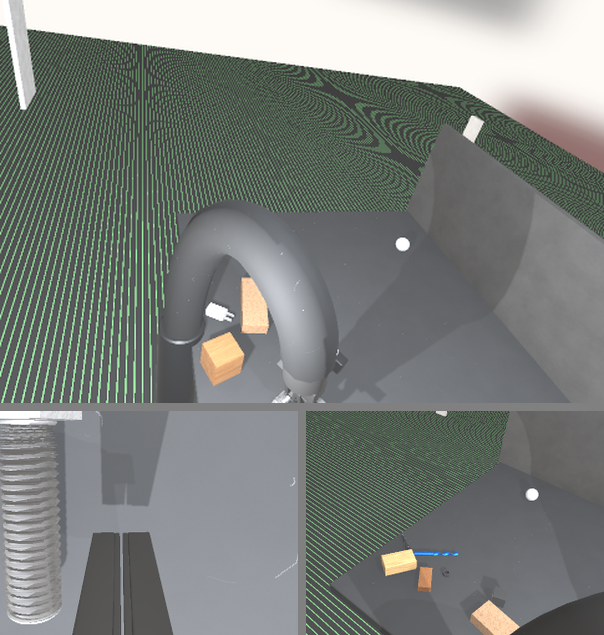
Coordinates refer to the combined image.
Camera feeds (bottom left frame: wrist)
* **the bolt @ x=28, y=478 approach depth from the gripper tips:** 10 millimetres
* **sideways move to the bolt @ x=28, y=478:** left 29 millimetres
